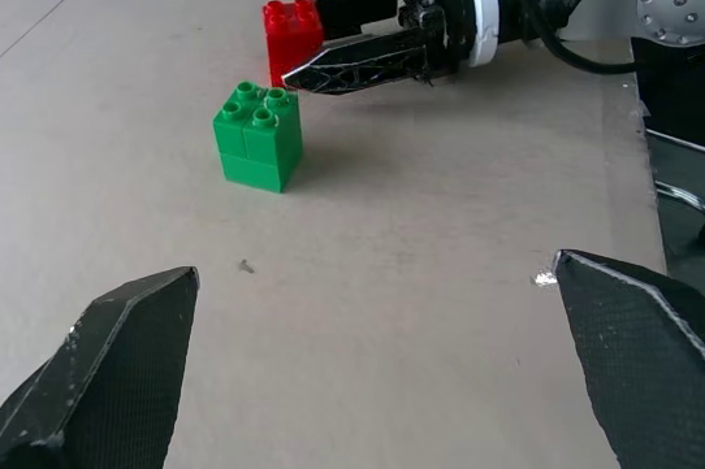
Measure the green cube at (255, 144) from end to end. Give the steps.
Physical span ≈ 4.8 cm
Edges: (247, 185), (267, 88)
Apparent span = √((267 − 247)² + (185 − 88)²) = 99 px
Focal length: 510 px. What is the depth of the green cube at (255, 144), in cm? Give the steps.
Distance from the camera = focal length × physical span ÷ apparent span = 510 × 4.8 ÷ 99 = 24.7 cm
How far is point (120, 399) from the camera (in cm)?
6.9
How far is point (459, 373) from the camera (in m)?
0.195
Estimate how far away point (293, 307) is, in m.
0.217
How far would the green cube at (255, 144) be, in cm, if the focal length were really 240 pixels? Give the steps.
Distance from the camera = focal length × physical span ÷ apparent span = 240 × 4.8 ÷ 99 = 11.6 cm
